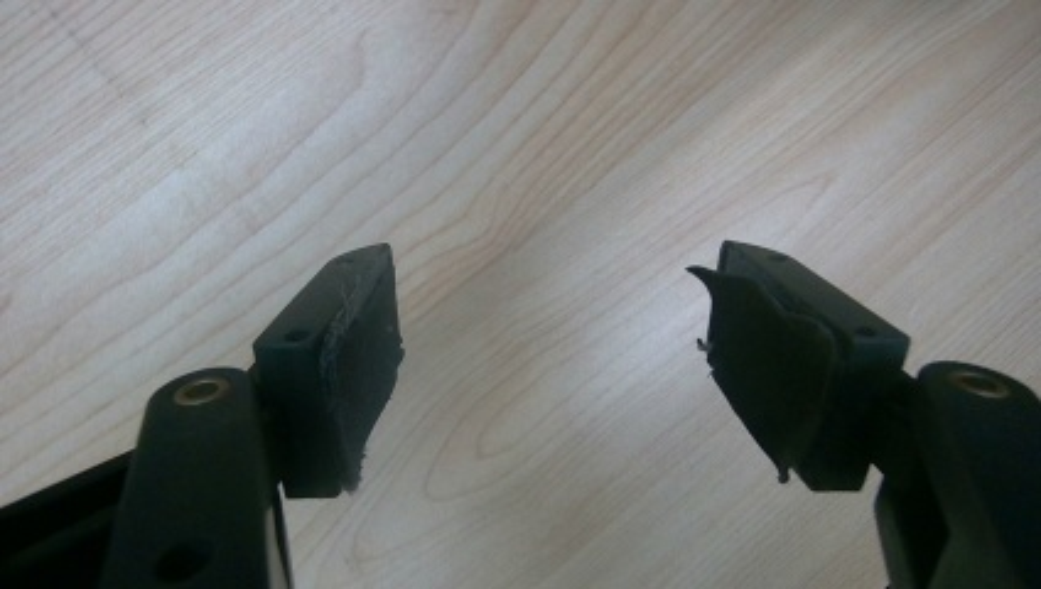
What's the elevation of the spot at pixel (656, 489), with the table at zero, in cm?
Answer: Approx. 0 cm
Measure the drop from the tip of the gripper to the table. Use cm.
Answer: Approx. 7 cm
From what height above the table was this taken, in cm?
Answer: Approx. 17 cm
